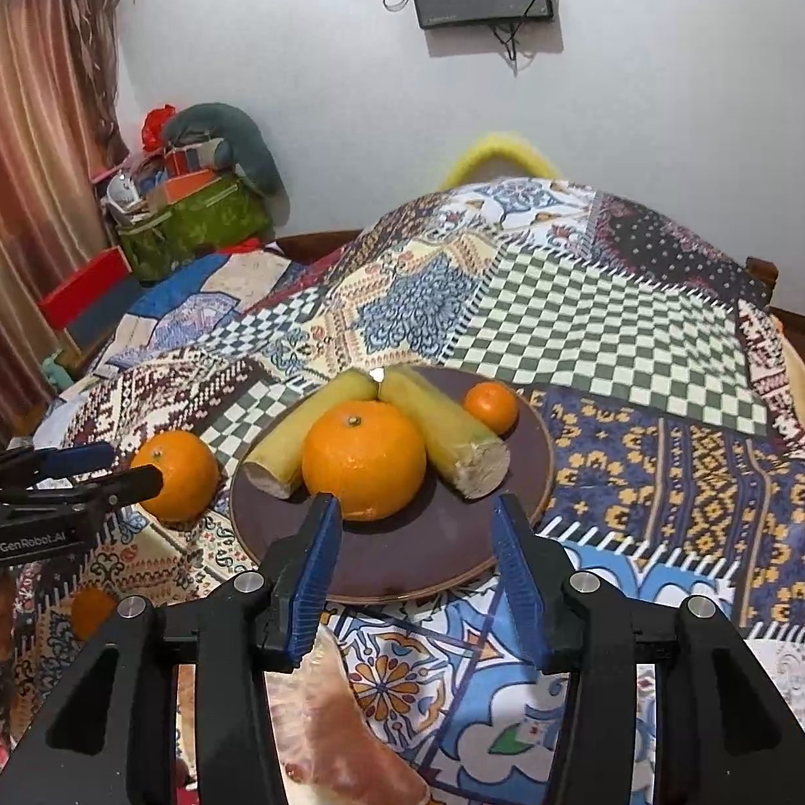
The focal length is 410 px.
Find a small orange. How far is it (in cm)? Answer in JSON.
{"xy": [364, 453], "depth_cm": 19.1}
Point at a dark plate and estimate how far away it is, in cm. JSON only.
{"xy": [422, 551], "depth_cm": 19.4}
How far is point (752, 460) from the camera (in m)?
0.194
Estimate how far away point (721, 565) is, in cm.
15.8
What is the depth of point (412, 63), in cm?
93.6
